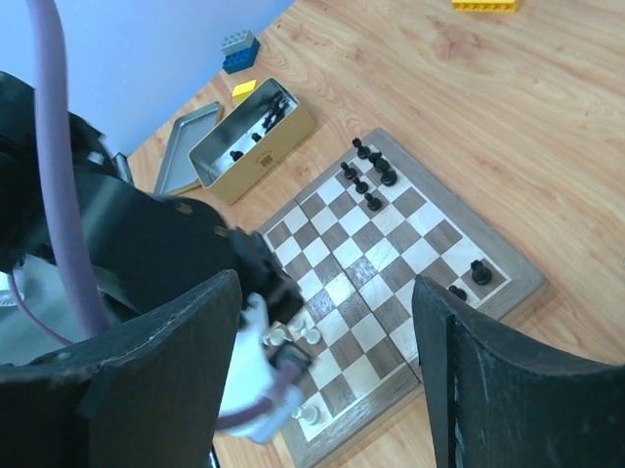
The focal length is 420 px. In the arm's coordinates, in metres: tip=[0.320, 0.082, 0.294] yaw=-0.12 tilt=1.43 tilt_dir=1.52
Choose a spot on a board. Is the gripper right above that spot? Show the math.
Board: pixel (353, 251)
Where the gripper would land: (471, 401)
Gap right in the picture ~ -0.102 m
Gap up in the picture ~ 0.163 m
Picture right, in the arm's axes = (cos(yaw), sin(yaw)) = (cos(-0.12), sin(-0.12)) = (0.993, -0.120)
Picture up, in the arm's axes = (-sin(yaw), cos(yaw)) = (0.120, 0.993)
Move = gap right * picture right + gap up * picture up = -0.102 * (0.993, -0.120) + 0.163 * (0.120, 0.993) = (-0.082, 0.174) m
New position = tip + move = (0.320, 0.082) + (-0.082, 0.174) = (0.238, 0.256) m
Distance to move = sqrt((-0.082)**2 + 0.174**2) = 0.192 m
Lined up (within 0.02 m)? 0.192 >= 0.02, so no
